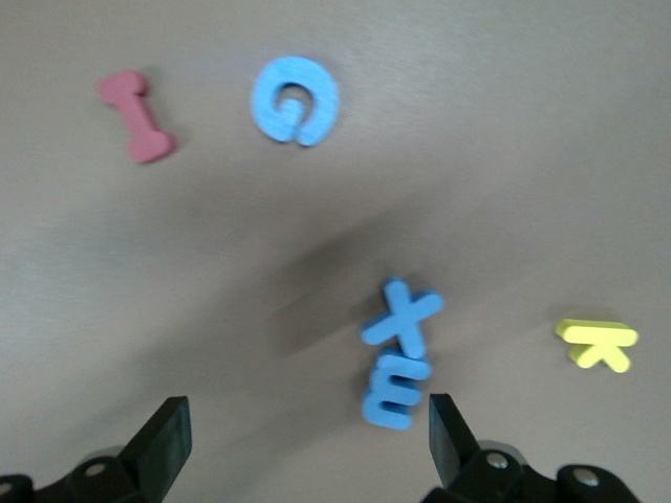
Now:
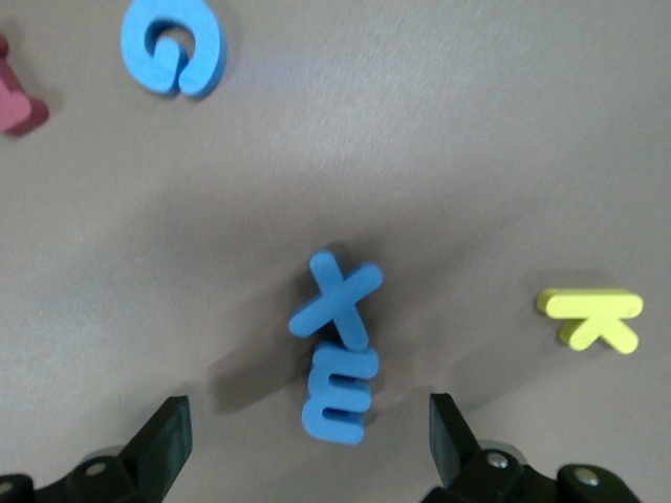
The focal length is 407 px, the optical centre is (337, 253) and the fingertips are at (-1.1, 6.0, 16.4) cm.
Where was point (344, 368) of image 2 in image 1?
[402, 371]
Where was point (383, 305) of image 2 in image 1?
[436, 323]
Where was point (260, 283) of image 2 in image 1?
[341, 298]
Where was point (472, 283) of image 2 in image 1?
[507, 310]
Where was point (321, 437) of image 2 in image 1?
[376, 423]
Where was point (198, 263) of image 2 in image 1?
[293, 280]
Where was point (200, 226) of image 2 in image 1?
[299, 251]
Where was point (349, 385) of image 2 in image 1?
[404, 384]
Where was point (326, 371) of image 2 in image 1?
[387, 373]
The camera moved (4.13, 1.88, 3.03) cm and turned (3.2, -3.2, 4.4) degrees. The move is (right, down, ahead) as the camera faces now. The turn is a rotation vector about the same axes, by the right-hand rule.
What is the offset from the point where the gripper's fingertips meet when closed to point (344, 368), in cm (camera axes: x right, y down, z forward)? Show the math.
In image 1: (402, 371)
Lens distortion: small
Corrected for the turn = (402, 371) rotated by (-3.2, 3.2, -4.4) degrees = (437, 391)
Shift in x = 437 - 344 = 93 px
Pixels from centre = 437 - 337 = 100 px
Depth = (focal length × move right - pixels from centre × move ahead) / shift = (407 × 4.13 - 100 × 3.03) / 93 = (1680.91 - 303) / 93 = 1377.91 / 93 = 14.8 cm
Right of the camera = (x - centre x) × depth / focal length = (344 - 337) × 14.8 / 407 = 0.3 cm
Down from the camera = (y - centre y) × depth / focal length = (368 - 253) × 14.8 / 407 = 4.2 cm
Offset = (right, down, depth) - fingertips = (0.3, 4.2, 14.8) - (-1.1, 6.0, 16.4) = (1.4, -1.8, -1.6) cm
Between the fingers? no
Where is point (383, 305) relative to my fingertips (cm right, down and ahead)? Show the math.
In image 1: (436, 323)
Lens distortion: small
Corrected for the turn = (436, 323) rotated by (-3.2, 3.2, -4.4) degrees = (468, 339)
Shift in x = 468 - 383 = 85 px
Pixels from centre = 468 - 337 = 131 px
Depth = (focal length × move right - pixels from centre × move ahead) / shift = (407 × 4.13 - 131 × 3.03) / 85 = (1680.91 - 396.93) / 85 = 1283.98 / 85 = 15.1 cm
Right of the camera = (x - centre x) × depth / focal length = (383 - 337) × 15.1 / 407 = 1.7 cm
Down from the camera = (y - centre y) × depth / focal length = (305 - 253) × 15.1 / 407 = 1.9 cm
Offset = (right, down, depth) - fingertips = (1.7, 1.9, 15.1) - (-1.1, 6.0, 16.4) = (2.8, -4.1, -1.3) cm
Between the fingers? no
